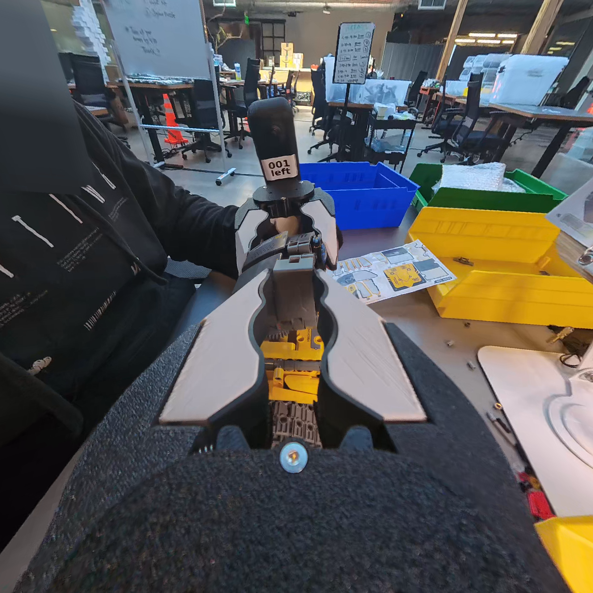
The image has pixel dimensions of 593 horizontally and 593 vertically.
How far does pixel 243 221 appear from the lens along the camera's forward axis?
260 mm

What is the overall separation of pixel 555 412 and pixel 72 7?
6.853 m

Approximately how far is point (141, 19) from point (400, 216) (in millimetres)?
3097

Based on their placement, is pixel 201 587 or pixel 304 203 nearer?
pixel 201 587

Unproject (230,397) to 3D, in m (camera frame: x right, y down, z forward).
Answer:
(-0.018, 0.027, 0.067)

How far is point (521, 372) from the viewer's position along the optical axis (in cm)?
32.5

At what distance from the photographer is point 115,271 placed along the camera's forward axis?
290mm

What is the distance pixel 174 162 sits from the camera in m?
3.414

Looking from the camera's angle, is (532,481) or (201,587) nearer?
(201,587)

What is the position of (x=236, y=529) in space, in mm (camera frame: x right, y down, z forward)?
(-10, 39, 42)

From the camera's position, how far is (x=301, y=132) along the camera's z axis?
492.7cm

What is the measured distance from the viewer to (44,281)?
0.225 meters

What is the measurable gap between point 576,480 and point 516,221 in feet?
1.403

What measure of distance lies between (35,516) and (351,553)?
1.053ft

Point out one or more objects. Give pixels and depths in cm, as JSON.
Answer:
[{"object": "blue bin", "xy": [359, 192], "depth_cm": 54.0}, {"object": "whiteboard", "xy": [160, 38], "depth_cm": 219.7}, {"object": "sticker sheet", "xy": [394, 272], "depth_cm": 42.6}, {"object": "grey tabletop", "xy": [417, 321], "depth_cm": 39.3}]

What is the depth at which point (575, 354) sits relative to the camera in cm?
34.3

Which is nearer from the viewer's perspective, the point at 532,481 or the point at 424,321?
the point at 532,481

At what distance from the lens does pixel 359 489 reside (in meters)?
0.047
